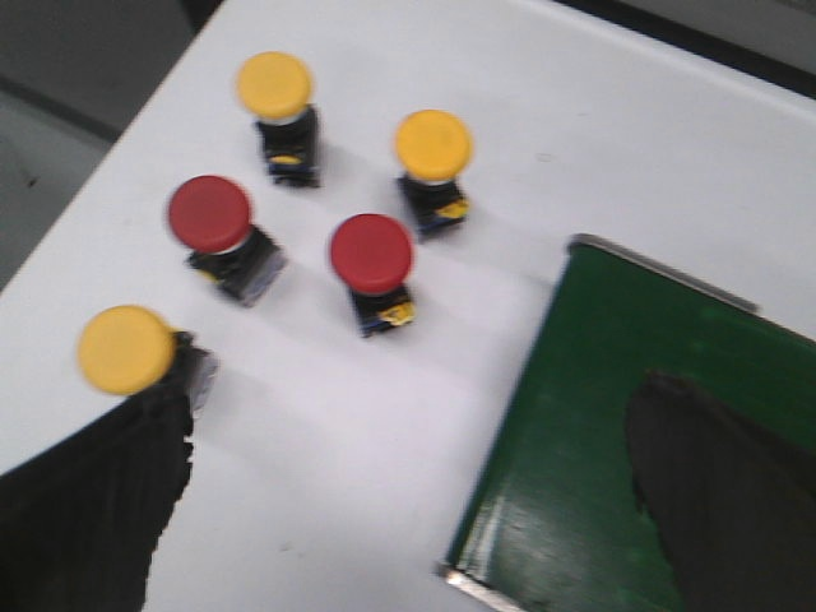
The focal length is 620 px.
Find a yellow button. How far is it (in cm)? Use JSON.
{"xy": [125, 351], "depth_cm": 25.2}
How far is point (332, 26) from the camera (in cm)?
41.3
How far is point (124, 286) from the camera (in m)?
0.34
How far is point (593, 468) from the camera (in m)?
0.25
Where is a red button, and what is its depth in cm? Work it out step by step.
Location: (211, 209)
Edge pixels: (168, 214), (250, 214)
Apparent size = 250 - 168 = 82 px
Actual size: about 3.5 cm
Distance from the camera = focal length * actual size / apparent size = 620 * 3.5 / 82 = 26.5 cm
